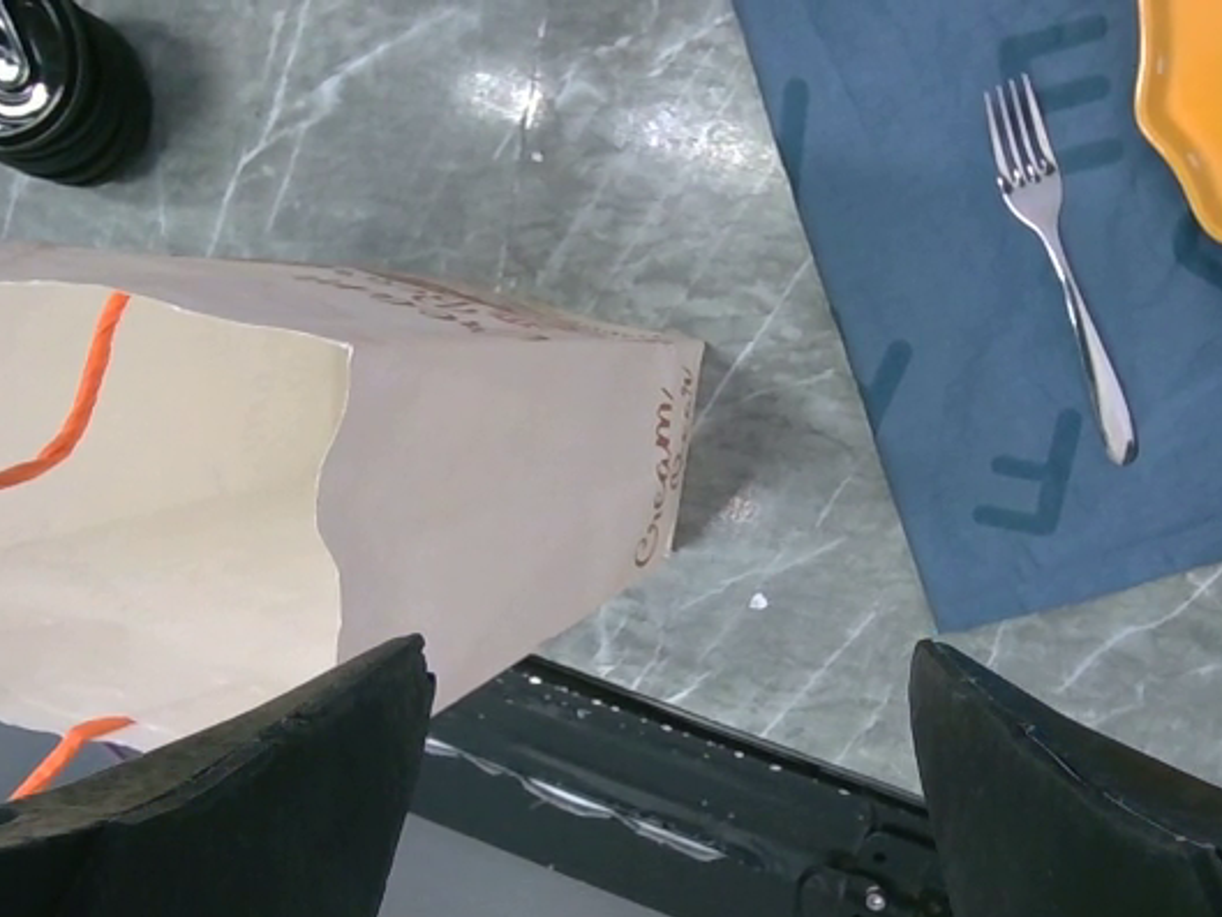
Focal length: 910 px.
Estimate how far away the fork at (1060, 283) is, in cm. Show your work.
Real size: about 16.4 cm
Edge pixels: (1002, 86), (1112, 460)
Size in pixels = sqrt((1112 - 1002)^2 + (460 - 86)^2) = 390 px
Depth = focal length * real size / size in pixels = 910 * 16.4 / 390 = 38.3 cm
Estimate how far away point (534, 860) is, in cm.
53.9
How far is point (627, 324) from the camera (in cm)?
44.8
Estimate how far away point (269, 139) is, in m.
0.479
